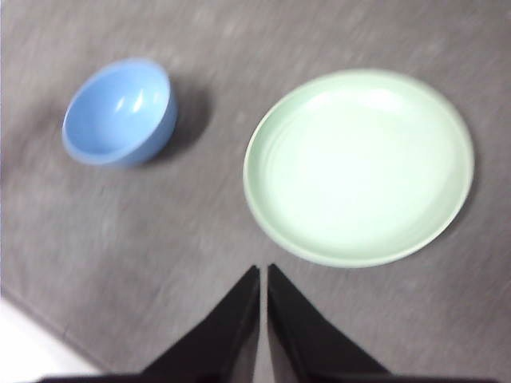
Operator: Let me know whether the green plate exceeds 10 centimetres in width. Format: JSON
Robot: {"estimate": true}
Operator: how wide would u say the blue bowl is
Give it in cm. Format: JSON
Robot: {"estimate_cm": 13.1}
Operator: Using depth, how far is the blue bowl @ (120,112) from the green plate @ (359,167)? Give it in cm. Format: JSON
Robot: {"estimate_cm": 30.3}
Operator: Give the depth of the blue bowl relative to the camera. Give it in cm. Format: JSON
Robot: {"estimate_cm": 45.6}
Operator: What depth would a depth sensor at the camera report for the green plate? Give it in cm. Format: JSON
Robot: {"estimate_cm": 34.8}
